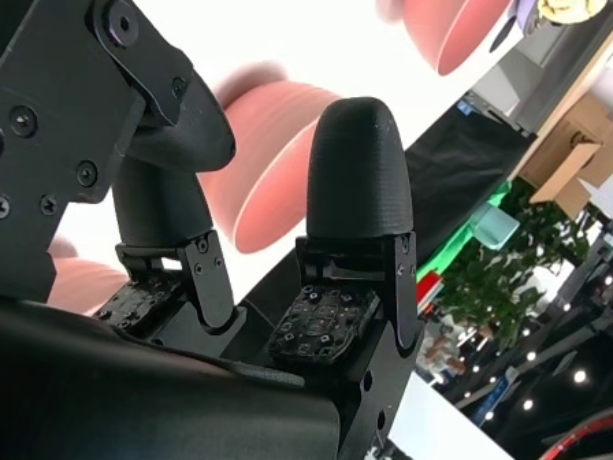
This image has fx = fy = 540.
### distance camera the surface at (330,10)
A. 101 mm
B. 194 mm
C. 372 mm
C

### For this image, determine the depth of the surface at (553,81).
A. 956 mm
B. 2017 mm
B

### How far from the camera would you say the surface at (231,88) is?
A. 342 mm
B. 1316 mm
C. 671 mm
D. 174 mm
A

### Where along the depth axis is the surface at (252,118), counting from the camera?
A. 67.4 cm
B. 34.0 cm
B

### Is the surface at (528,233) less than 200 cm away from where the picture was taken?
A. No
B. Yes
A

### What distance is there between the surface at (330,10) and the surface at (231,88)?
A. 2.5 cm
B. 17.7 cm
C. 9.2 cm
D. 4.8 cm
C

